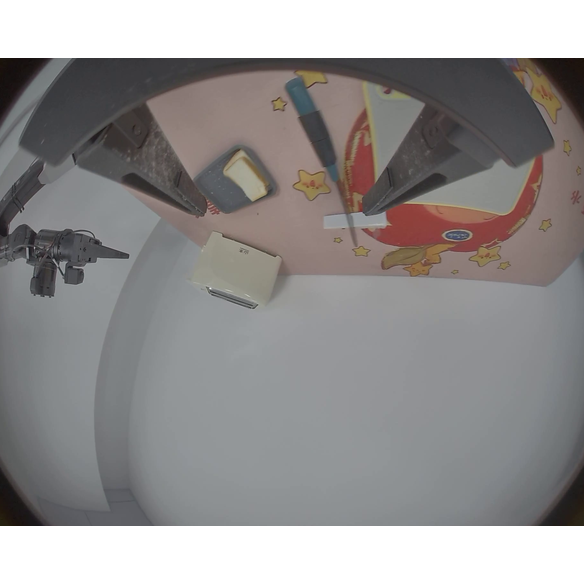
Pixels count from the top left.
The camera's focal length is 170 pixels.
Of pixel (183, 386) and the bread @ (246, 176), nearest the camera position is the bread @ (246, 176).
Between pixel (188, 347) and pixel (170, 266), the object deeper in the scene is pixel (170, 266).
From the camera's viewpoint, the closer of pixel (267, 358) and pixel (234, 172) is pixel (234, 172).
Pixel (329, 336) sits 17.7 inches from the camera.
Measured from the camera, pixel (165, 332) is 33.3 inches away.
